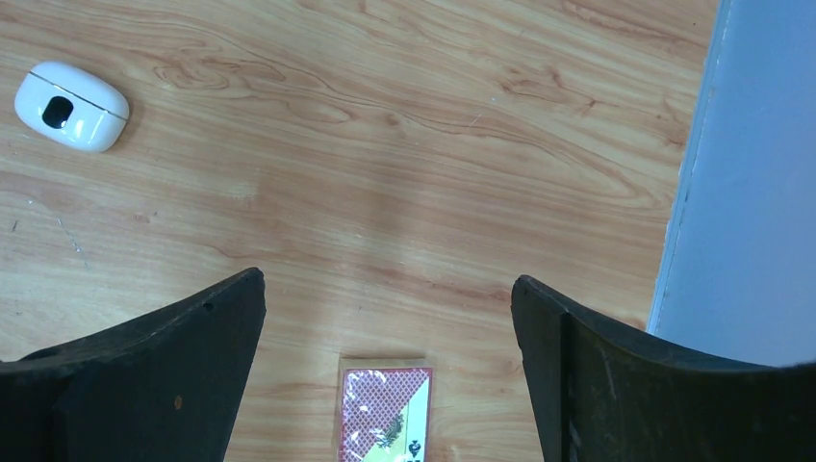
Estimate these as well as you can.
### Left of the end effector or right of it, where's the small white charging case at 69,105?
left

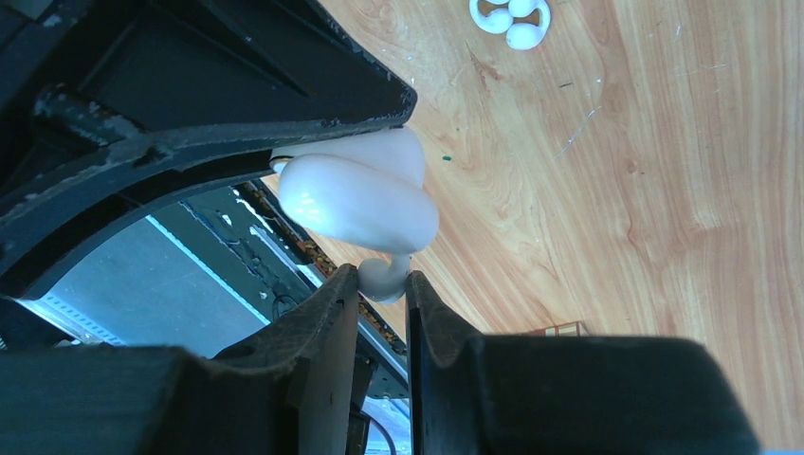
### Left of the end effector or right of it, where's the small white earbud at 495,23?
right

